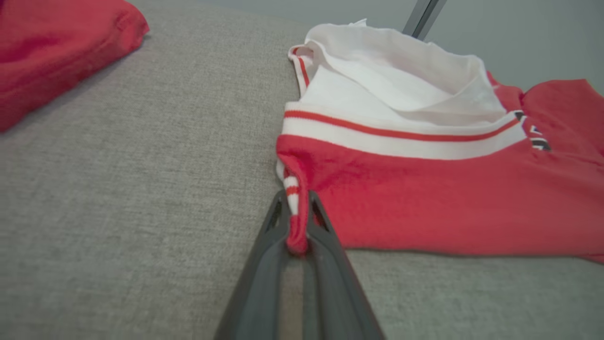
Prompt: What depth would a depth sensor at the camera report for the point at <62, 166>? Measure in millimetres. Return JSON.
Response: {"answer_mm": 91}

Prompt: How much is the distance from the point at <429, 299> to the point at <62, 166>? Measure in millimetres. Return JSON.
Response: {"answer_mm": 160}

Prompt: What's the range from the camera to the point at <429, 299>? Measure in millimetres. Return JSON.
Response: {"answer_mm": 91}

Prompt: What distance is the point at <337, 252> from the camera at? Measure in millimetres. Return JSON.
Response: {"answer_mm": 71}

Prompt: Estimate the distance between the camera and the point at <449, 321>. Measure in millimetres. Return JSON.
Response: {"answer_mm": 88}

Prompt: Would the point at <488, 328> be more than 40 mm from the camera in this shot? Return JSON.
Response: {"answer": true}

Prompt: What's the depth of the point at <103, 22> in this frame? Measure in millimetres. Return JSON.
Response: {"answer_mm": 122}

